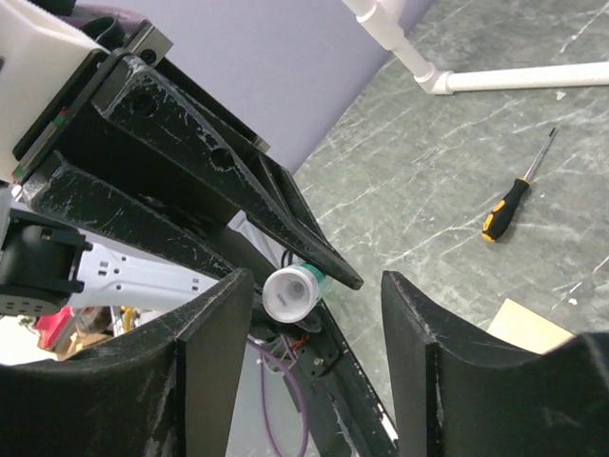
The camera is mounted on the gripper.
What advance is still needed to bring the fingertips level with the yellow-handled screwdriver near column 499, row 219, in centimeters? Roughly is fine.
24 cm

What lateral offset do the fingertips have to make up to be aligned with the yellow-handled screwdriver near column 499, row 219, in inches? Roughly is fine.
right 8 in

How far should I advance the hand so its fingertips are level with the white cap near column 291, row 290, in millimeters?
6 mm

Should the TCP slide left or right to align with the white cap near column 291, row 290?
left

